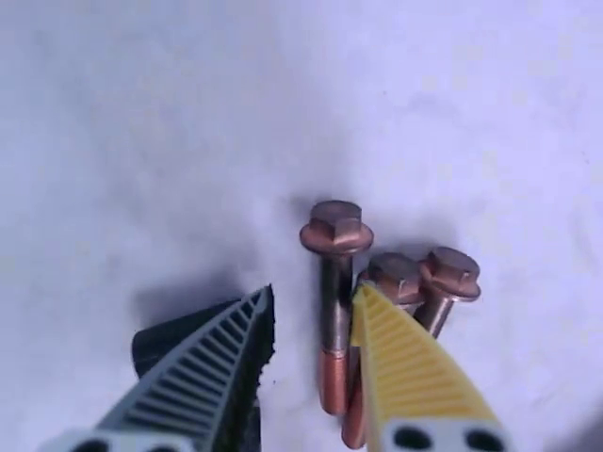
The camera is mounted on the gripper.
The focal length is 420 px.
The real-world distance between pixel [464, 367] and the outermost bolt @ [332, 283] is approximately 2.8 inches.
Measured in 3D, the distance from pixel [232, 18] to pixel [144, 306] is 3.6 inches.
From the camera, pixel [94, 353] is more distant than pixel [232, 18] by 1.1 inches.
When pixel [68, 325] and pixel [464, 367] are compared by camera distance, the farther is pixel [464, 367].
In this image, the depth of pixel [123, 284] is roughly 5.4 inches.
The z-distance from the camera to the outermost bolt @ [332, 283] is 5.3 inches.
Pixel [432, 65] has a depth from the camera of 4.9 inches.
